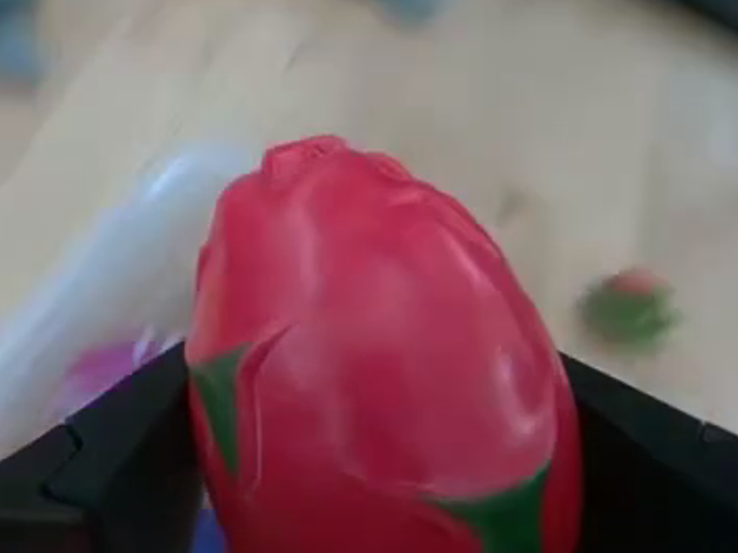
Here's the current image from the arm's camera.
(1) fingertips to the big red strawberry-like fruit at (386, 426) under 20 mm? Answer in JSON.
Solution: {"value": false}
